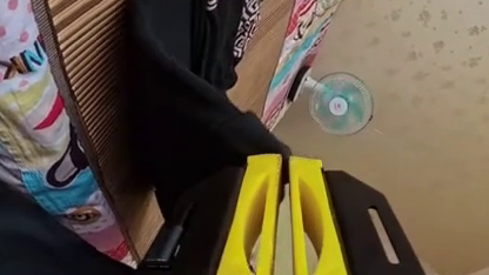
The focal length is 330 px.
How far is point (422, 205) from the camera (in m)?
2.609
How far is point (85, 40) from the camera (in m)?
0.270
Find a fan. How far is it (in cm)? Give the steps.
Location: (337, 104)
Edge pixels: (309, 108), (371, 101)
Span in the image = sqrt((371 - 309)**2 + (108 - 101)**2) = 62 px
Actual span ~ 35.1 cm
Distance = focal length * actual span / span in the image = 330 * 35.1 / 62 = 186.8 cm
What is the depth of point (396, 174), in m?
2.444
